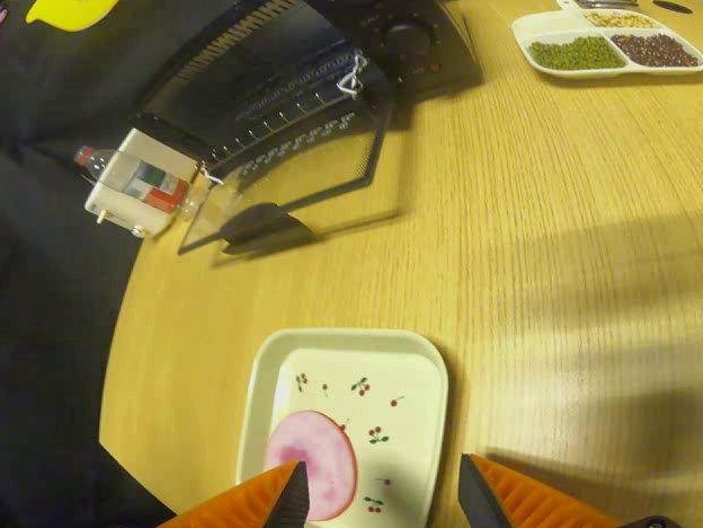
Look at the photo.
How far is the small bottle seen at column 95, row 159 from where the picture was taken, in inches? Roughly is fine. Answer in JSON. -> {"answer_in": 16}
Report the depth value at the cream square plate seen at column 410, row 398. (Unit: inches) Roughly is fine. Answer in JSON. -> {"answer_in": 7}
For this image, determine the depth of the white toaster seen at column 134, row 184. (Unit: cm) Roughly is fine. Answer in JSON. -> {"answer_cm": 43}
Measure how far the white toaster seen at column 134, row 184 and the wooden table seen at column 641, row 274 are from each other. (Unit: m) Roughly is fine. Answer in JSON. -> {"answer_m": 0.55}
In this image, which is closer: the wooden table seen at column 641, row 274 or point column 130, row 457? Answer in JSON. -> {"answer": "wooden table seen at column 641, row 274"}
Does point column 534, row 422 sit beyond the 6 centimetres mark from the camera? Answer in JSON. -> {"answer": true}
